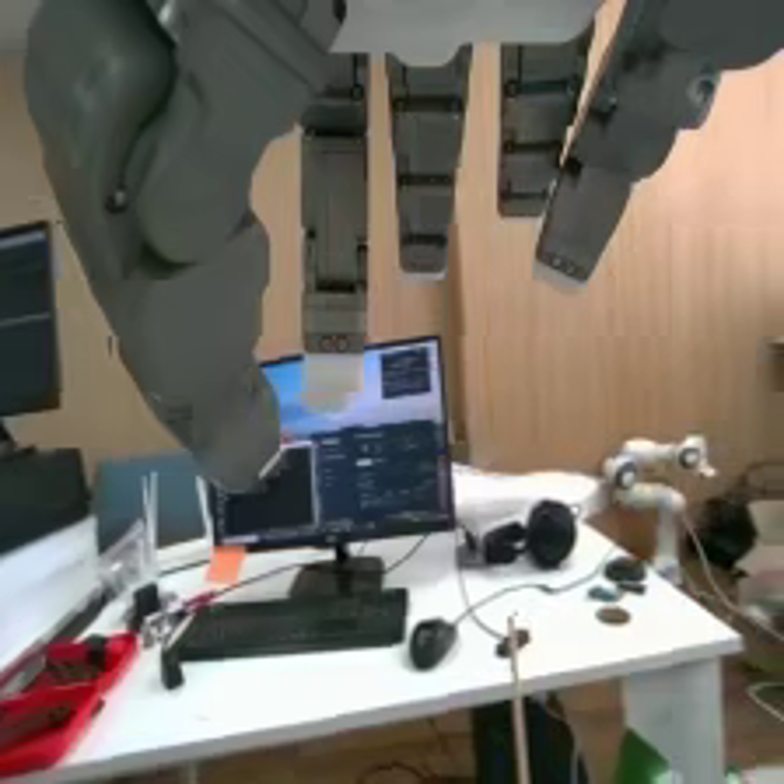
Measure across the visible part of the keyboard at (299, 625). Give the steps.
Physical span ≈ 43.0 cm
Endpoints: (182, 635), (405, 617)
Span in pixels = √((405 - 182)² + (635 - 617)²) = 224 px
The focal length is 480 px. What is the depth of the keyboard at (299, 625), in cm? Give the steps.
Depth = focal length × physical span / span in pixels = 480 × 43.0 / 224 = 92.1 cm
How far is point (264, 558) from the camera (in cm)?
126.6
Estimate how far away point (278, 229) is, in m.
2.781
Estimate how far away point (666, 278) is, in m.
2.779
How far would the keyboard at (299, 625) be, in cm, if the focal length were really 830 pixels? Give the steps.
Depth = focal length × physical span / span in pixels = 830 × 43.0 / 224 = 159.3 cm
